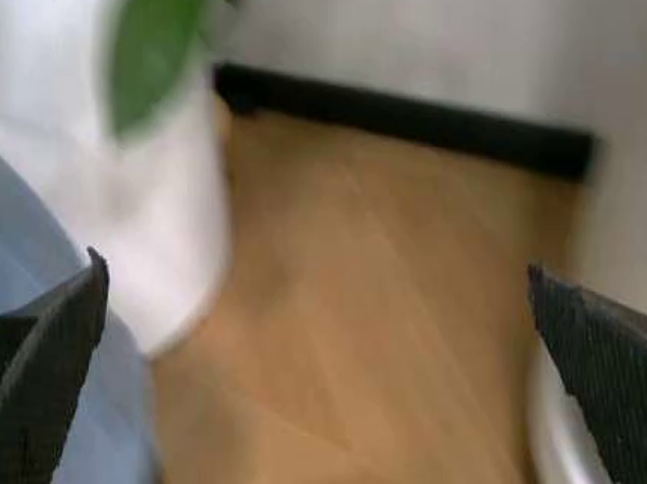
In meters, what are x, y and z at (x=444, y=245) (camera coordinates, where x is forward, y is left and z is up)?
(0.696, -0.164, -0.005)

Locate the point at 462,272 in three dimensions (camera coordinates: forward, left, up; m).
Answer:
(0.665, -0.180, -0.031)

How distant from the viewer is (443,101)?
81.2cm

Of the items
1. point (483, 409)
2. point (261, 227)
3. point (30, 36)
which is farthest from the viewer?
point (261, 227)

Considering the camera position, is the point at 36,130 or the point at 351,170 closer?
the point at 36,130

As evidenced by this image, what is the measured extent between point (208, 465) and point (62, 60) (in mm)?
348

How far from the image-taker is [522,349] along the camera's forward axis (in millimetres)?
592

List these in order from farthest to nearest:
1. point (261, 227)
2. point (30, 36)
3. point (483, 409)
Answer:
point (261, 227) > point (483, 409) > point (30, 36)

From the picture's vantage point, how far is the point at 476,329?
61.3 cm

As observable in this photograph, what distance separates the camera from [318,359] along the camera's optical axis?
60.0 centimetres

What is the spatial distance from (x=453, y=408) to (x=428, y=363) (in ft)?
0.17

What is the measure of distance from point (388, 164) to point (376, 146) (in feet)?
0.14

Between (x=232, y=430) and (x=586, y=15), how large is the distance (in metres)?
0.59

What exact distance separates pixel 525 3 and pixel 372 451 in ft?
1.61

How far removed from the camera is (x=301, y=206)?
76.3cm

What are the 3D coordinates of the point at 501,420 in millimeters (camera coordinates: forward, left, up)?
(545, -191, -145)

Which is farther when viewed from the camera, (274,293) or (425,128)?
(425,128)

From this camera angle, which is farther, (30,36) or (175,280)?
(175,280)

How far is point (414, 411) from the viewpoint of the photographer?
55.5cm

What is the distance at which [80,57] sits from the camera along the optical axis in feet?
1.41

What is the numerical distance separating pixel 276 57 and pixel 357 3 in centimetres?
17.7

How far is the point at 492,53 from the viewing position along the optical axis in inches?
29.25

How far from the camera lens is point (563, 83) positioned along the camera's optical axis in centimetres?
72.6
